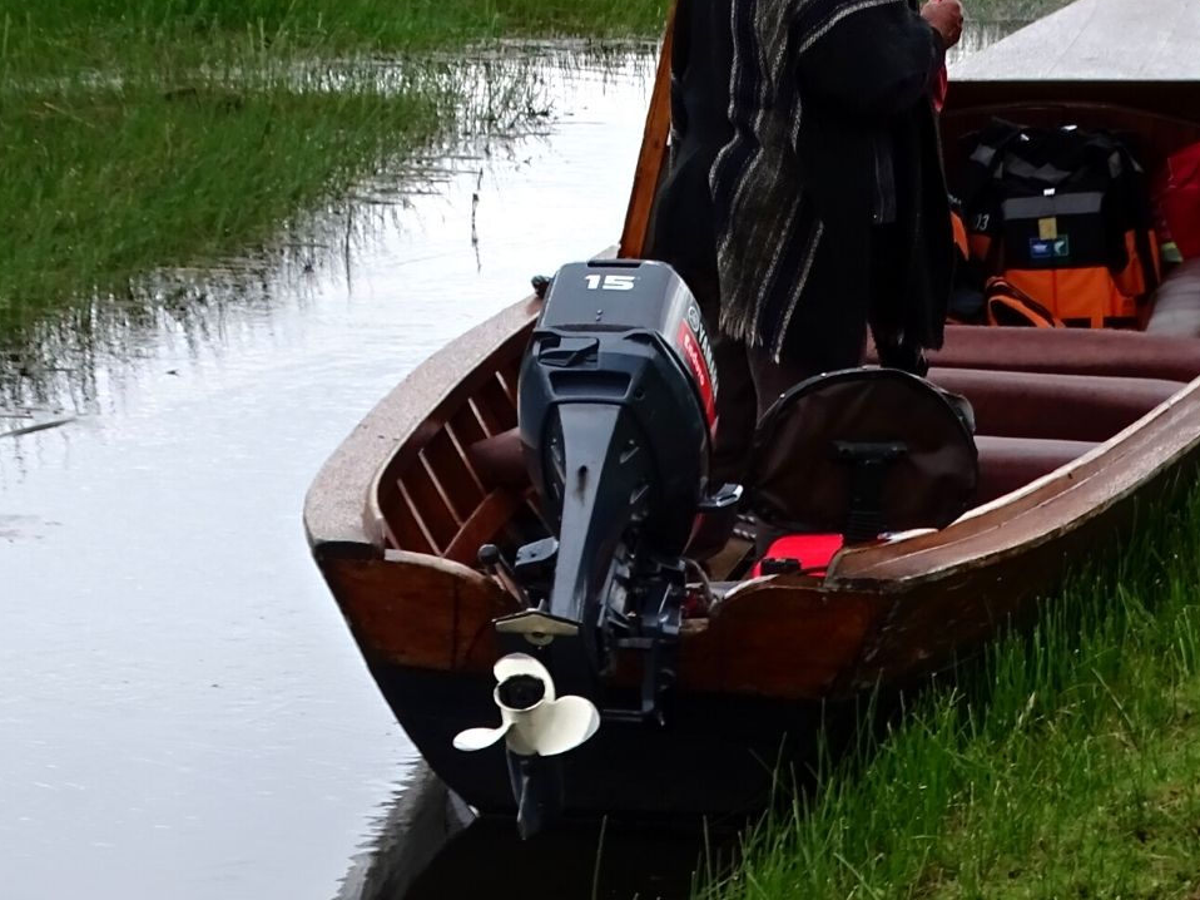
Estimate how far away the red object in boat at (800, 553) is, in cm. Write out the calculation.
Edges: (752, 574), (843, 537)
Physical size ≈ 17.0 cm
Apparent size = √((843 - 752)² + (574 - 537)²) = 98 px
Focal length ≈ 5950 px
Distance from the camera = focal length × physical size / apparent size = 5950 × 17.0 / 98 = 1032.1 cm
